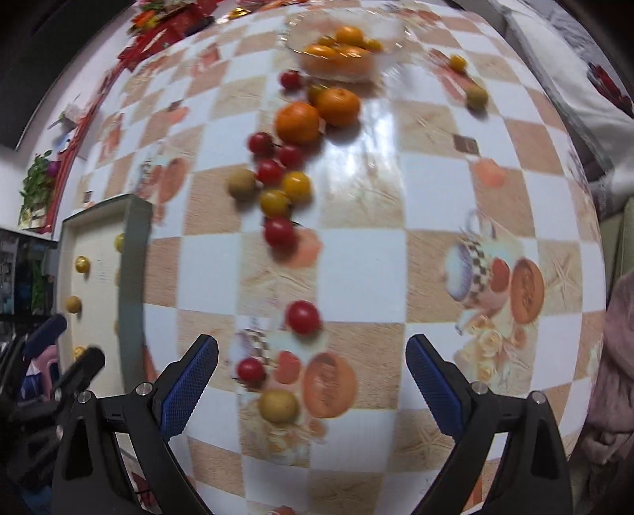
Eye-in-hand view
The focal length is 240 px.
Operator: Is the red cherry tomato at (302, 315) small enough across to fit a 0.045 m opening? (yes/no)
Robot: Yes.
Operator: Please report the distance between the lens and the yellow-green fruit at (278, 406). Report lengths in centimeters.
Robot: The distance between the lens and the yellow-green fruit at (278, 406) is 14.7 cm.
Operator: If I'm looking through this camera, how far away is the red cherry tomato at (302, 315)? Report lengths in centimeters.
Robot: The camera sees the red cherry tomato at (302, 315) at a depth of 15.4 cm.
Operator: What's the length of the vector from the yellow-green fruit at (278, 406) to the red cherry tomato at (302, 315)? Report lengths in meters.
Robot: Measured point to point, the yellow-green fruit at (278, 406) and the red cherry tomato at (302, 315) are 0.066 m apart.
